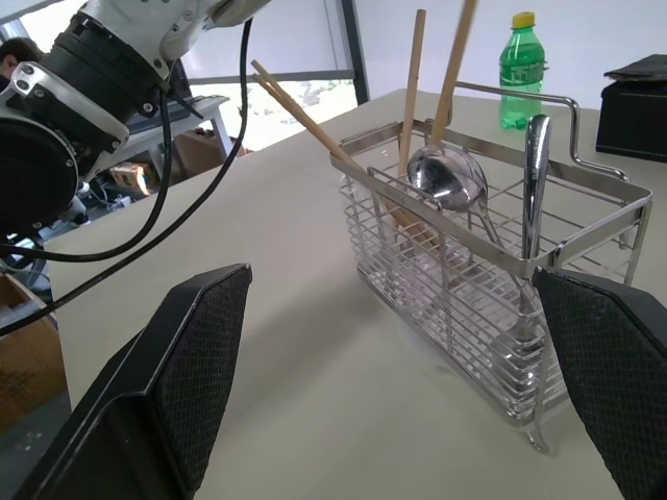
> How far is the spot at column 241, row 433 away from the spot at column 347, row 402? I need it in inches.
3.2 in
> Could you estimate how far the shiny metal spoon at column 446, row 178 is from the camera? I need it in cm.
25.2 cm
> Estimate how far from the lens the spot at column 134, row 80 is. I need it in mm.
243 mm
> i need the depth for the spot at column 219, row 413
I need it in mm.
78 mm
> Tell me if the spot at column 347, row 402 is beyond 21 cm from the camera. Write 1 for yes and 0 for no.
1
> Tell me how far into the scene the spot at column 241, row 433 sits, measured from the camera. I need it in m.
0.298 m
